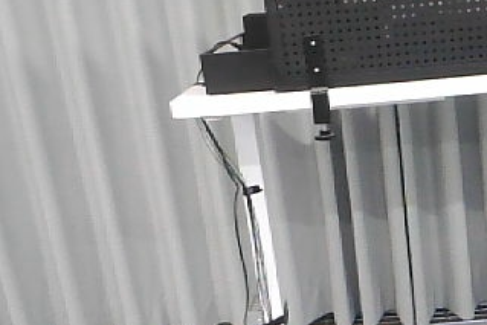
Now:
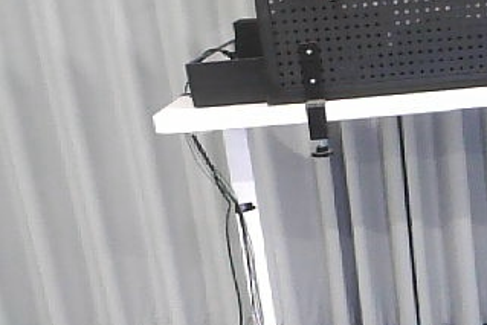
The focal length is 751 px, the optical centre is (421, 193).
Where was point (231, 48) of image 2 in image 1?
[239, 40]
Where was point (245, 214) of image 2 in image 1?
[252, 196]
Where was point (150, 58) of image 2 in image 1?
[159, 51]
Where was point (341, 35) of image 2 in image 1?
[342, 28]
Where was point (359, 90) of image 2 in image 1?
[359, 79]
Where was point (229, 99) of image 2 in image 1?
[239, 87]
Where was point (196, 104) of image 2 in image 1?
[208, 92]
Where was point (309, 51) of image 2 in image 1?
[313, 42]
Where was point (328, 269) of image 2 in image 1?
[329, 252]
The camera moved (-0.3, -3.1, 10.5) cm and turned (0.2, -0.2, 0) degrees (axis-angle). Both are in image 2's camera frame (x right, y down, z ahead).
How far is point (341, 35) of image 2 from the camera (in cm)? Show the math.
Same point in image 1: (342, 28)
Lens distortion: small
With the camera's turn undone = (342, 28) rotated by (-0.2, 0.2, 0) degrees = (345, 31)
Shift in x = 345 - 341 = 4 px, too small to triangulate
Depth ≈ 118.6 cm
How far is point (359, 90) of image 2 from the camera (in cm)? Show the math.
Same point in image 1: (359, 79)
Lens distortion: small
With the camera's turn undone = (359, 79) rotated by (-0.2, 0.2, 0) degrees = (362, 82)
Shift in y = 82 - 90 = -8 px, too small to triangulate
Depth ≈ 121.1 cm
